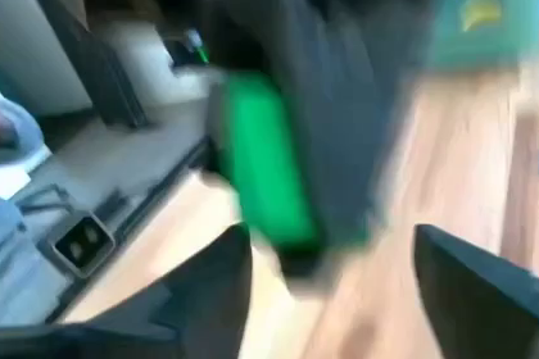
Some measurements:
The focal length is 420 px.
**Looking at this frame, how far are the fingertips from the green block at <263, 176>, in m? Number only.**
0.032

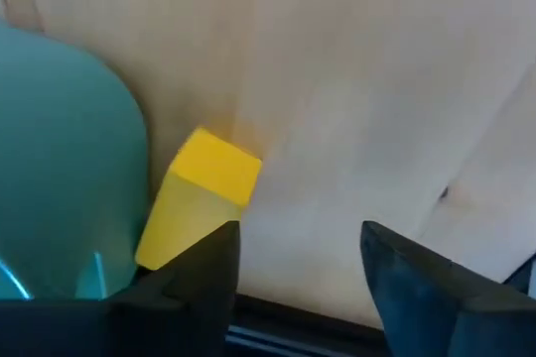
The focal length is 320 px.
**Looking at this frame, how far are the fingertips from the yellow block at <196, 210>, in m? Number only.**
0.040

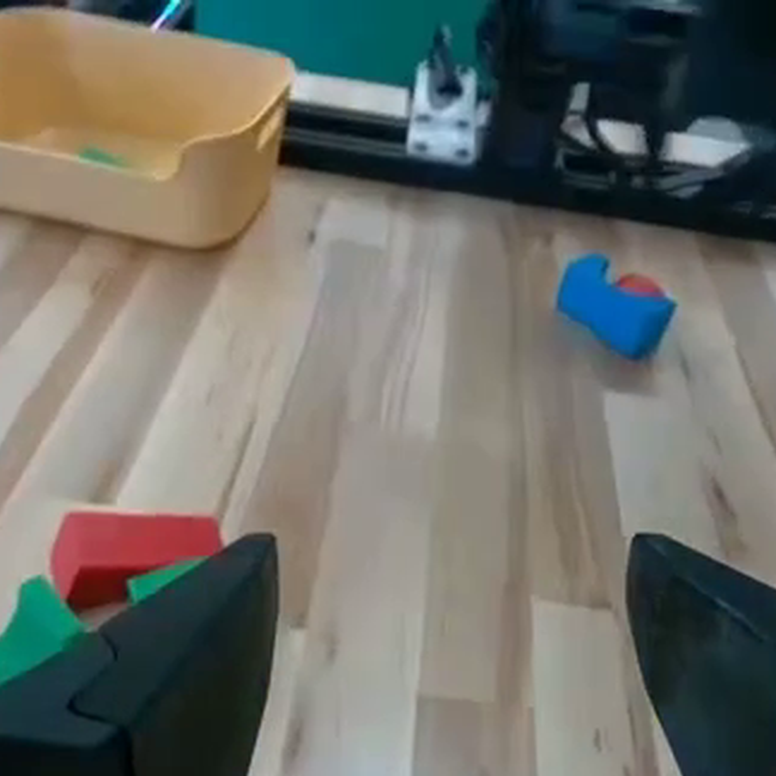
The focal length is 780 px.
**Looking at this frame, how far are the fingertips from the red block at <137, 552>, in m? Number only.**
0.211

